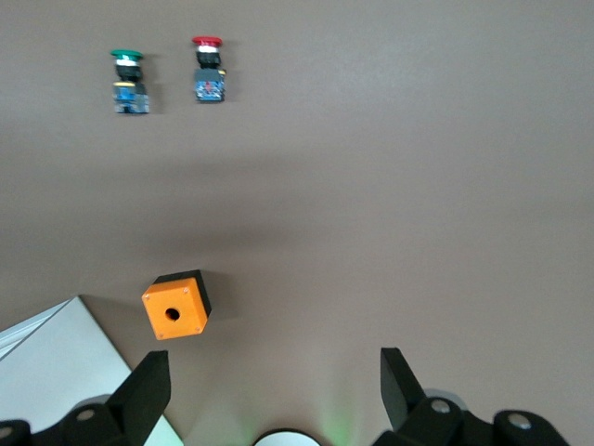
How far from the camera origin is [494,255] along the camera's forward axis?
56.6 centimetres

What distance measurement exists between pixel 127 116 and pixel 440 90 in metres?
0.44

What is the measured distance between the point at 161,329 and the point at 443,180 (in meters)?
0.48

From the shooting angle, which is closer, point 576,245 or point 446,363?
point 576,245

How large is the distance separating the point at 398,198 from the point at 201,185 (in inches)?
11.60

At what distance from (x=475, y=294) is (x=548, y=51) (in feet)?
1.20

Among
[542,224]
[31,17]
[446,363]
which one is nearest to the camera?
[31,17]

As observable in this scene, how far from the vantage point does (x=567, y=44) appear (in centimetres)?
47.5

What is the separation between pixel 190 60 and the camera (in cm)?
48.5

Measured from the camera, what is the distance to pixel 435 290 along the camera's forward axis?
58.5 cm

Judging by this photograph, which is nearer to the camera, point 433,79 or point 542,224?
point 433,79

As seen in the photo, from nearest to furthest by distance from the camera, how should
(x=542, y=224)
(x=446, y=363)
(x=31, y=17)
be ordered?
(x=31, y=17) → (x=542, y=224) → (x=446, y=363)

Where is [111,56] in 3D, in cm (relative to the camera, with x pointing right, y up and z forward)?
(-25.4, 22.8, 48.3)

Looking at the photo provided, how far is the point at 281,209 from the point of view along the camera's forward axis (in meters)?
0.55

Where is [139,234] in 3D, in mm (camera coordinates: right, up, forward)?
(-249, -16, 558)

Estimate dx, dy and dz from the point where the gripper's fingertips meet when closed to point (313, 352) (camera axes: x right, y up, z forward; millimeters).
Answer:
(35, -162, 458)

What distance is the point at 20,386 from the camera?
1.428ft

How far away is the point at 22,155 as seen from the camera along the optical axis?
1.709ft

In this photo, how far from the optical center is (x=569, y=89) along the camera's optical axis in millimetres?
491

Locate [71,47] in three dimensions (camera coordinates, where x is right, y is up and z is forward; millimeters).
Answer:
(-306, 238, 479)

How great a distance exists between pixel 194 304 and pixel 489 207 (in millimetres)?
465

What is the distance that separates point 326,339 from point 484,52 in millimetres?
492

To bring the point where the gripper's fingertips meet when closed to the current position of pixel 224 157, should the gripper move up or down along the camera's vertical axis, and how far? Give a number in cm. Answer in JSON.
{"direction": "up", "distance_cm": 15.7}

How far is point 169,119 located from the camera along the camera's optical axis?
1.664 ft

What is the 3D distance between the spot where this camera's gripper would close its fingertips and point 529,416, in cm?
10.0

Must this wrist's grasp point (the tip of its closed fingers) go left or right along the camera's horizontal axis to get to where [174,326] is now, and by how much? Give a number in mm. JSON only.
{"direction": "left", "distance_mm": 176}

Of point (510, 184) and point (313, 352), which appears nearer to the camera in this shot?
point (510, 184)
